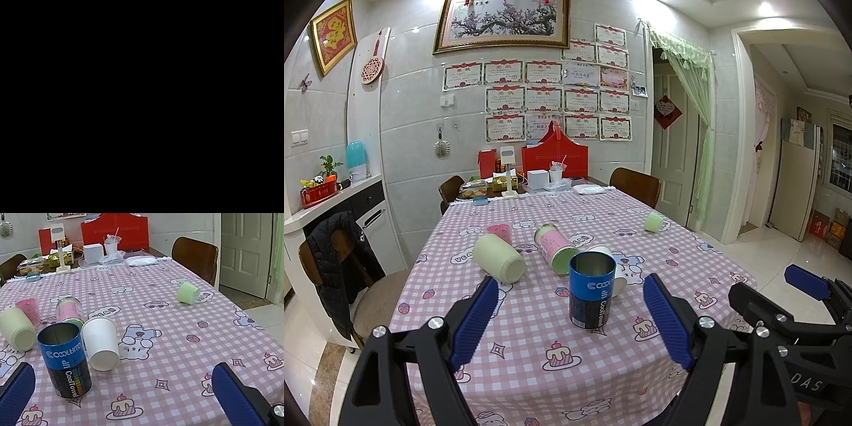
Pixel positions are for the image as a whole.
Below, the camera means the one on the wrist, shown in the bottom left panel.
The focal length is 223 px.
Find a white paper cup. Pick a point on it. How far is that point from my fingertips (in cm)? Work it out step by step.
Where the fingertips would meet: pixel (124, 363), depth ≈ 12.9 cm
White paper cup: pixel (102, 343), depth ≈ 38.4 cm
Ahead = object depth - fingertip depth = 38.4 - 12.9 = 25.5 cm
Right of the fingertips ≈ -3.7 cm
Down from the fingertips ≈ 3.5 cm
Distance = √(ahead² + right² + down²) = √(25.5² + (-3.7)² + 3.5²) = 26.0 cm
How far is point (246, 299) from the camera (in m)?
2.239
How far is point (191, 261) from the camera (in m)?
1.097
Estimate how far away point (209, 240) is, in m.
1.648
